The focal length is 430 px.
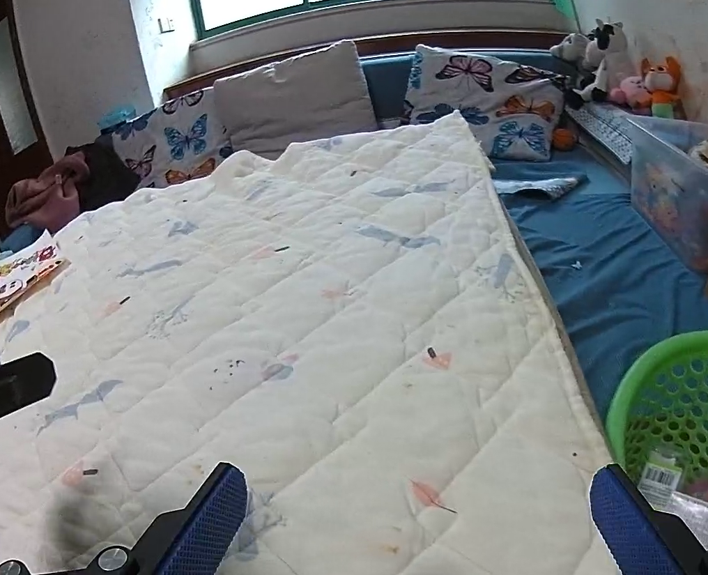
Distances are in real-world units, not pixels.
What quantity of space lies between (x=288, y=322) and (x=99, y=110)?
2.176 m

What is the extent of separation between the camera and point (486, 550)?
6.42 inches

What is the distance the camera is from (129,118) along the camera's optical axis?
1800 mm

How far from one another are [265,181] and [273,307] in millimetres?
308

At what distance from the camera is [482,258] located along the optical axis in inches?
13.71

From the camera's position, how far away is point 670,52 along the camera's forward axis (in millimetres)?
972

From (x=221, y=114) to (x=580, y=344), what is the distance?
1.590 metres

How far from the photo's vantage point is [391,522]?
0.186 metres

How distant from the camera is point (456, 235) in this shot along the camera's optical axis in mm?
384

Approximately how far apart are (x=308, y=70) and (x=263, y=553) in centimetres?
166.2

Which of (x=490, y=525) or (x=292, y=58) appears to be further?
(x=292, y=58)

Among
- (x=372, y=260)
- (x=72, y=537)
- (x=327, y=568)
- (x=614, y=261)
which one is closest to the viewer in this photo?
(x=327, y=568)

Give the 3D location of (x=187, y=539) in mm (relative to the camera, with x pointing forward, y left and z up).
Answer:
(75, 38, -51)

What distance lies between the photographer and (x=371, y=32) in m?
2.046

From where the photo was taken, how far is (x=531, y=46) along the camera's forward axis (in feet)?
5.493

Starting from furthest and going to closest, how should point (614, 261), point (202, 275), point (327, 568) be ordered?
point (614, 261), point (202, 275), point (327, 568)

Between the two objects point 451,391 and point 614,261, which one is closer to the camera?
point 451,391

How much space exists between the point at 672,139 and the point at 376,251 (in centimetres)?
101.4

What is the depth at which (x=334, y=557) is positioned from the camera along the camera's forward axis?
0.576 ft

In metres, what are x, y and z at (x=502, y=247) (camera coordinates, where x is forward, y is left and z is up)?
(0.359, -0.128, 0.037)

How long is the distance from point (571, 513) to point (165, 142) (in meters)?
1.902

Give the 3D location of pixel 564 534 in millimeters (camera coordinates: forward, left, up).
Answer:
(159, -96, -115)

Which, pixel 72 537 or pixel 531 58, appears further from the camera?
pixel 531 58
